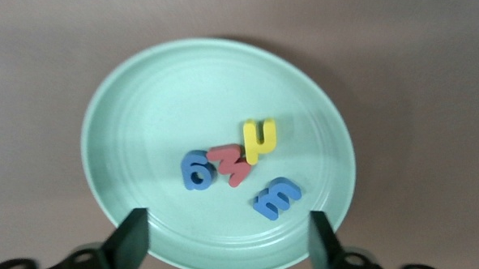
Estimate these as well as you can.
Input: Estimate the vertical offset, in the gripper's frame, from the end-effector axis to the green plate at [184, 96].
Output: 67 millimeters up
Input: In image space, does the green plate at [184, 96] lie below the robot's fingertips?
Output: no
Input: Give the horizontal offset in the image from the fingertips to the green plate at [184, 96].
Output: 37 millimeters left
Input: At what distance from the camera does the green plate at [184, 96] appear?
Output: approx. 231 millimeters
